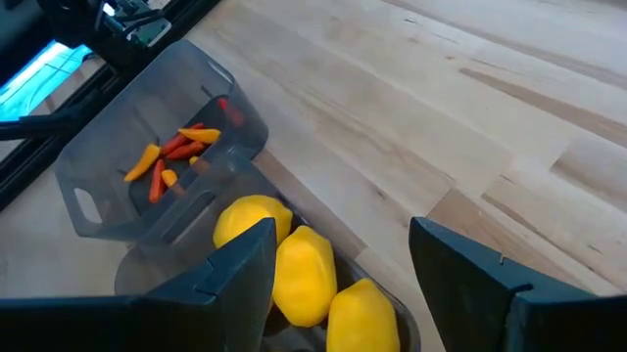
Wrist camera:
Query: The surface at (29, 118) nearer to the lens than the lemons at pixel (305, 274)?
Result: no
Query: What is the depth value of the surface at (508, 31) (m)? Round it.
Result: ~0.30 m
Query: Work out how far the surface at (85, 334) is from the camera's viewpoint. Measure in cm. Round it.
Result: ~4 cm
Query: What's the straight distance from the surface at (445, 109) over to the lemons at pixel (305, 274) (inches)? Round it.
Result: ~8 in
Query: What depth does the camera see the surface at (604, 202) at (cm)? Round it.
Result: ~22 cm
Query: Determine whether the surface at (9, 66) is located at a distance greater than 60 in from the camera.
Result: no
